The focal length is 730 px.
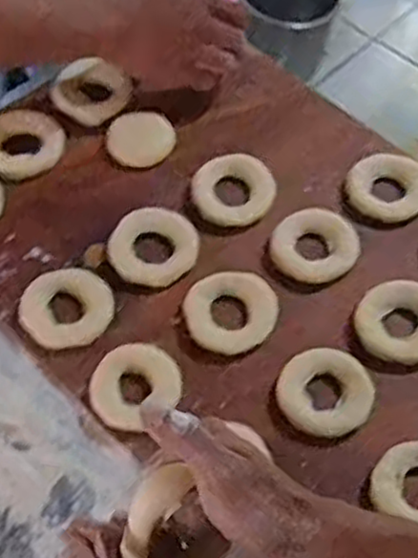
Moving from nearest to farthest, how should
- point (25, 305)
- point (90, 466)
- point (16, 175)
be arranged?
point (90, 466), point (25, 305), point (16, 175)

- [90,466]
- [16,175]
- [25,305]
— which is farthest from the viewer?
[16,175]

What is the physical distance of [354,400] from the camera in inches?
23.59

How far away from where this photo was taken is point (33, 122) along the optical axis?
0.747 metres

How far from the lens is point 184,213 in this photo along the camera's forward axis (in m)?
0.702

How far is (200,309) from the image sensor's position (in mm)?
632

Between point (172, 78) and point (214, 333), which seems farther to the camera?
point (172, 78)

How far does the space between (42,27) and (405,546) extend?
0.598 metres

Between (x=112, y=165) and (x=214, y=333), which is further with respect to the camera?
(x=112, y=165)

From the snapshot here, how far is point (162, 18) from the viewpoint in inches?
29.54

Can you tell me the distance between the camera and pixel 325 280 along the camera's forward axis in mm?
664

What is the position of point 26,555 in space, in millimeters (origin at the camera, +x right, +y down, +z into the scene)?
(-136, 206, 517)

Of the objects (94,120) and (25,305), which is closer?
(25,305)

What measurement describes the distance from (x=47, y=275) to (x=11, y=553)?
0.784 ft

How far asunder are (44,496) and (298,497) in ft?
0.776

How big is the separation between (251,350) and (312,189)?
20.4 cm

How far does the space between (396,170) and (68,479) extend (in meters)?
0.423

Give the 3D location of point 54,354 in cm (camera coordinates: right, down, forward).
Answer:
(-13.2, 6.4, 61.6)

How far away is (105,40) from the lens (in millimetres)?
761

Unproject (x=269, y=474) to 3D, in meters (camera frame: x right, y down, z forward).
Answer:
(0.033, 0.105, 0.390)

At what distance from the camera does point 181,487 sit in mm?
394

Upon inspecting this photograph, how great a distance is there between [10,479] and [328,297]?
0.315 m

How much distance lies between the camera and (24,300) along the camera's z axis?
0.623 metres
